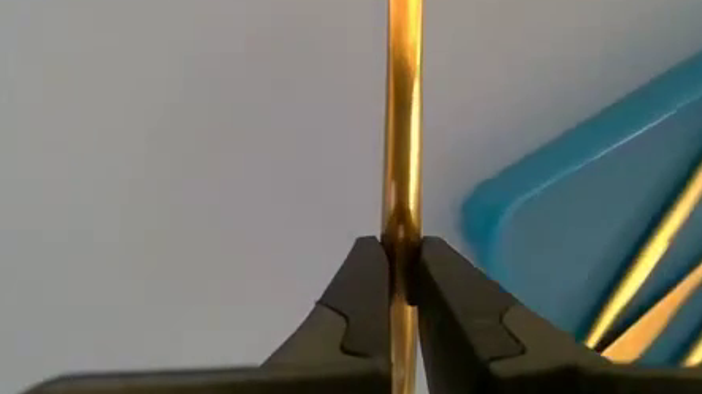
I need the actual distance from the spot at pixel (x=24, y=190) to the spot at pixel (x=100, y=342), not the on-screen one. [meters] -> ~0.077m
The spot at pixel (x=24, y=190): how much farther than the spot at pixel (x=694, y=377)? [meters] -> ~0.189m
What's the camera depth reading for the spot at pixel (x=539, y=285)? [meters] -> ~0.258m
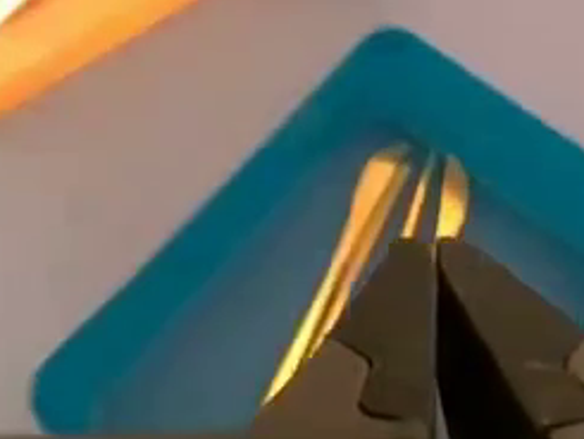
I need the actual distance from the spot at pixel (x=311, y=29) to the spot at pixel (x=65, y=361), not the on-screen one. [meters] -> ~0.255m
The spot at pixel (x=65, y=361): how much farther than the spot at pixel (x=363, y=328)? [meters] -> ~0.256m
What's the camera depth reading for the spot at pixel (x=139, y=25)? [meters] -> ~0.467m
